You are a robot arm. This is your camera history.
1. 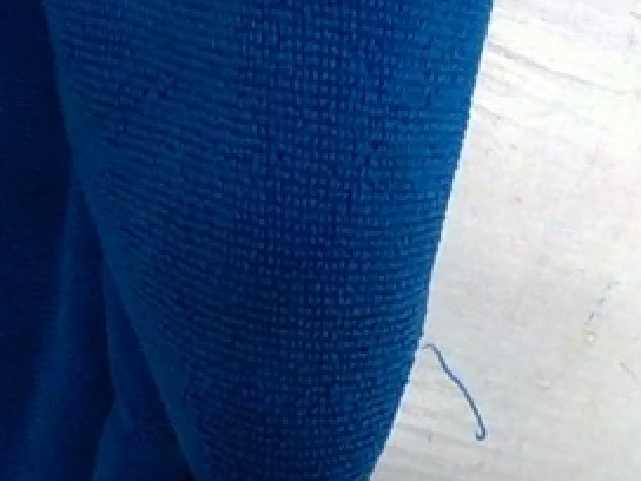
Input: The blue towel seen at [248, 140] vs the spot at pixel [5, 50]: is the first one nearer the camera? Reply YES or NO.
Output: YES.
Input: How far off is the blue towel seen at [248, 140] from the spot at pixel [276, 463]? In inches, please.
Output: 1.4 inches.
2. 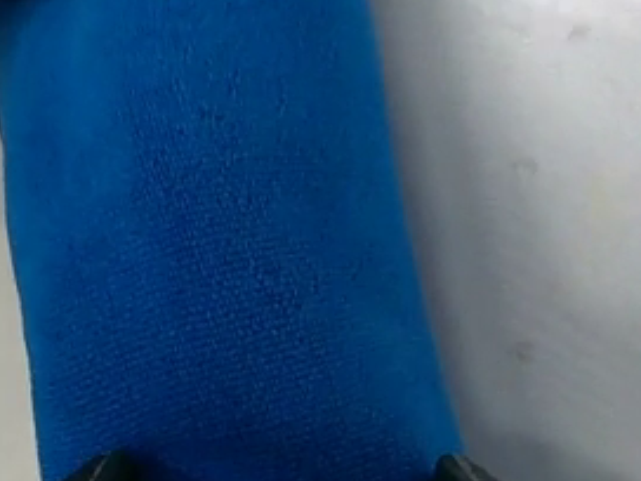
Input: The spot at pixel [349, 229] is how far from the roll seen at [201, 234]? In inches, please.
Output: 0.9 inches.
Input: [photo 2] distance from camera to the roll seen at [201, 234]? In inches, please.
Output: 5.7 inches.
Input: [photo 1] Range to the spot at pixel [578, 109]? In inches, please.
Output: 7.1 inches.
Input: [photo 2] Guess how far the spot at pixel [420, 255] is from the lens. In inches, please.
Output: 7.6 inches.
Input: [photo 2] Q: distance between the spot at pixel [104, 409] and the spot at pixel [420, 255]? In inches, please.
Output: 3.0 inches.
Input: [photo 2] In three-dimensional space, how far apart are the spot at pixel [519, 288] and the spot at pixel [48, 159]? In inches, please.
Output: 3.6 inches.
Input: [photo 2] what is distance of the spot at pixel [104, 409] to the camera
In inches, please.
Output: 5.6 inches.
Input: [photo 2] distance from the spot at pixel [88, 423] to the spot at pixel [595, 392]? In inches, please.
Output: 3.7 inches.
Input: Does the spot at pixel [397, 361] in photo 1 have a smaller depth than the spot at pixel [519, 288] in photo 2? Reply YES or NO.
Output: YES.
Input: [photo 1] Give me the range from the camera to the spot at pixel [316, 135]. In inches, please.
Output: 3.7 inches.
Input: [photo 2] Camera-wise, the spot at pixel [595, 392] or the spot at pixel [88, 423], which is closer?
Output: The spot at pixel [88, 423].
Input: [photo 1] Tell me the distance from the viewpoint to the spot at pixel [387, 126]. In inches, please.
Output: 3.8 inches.
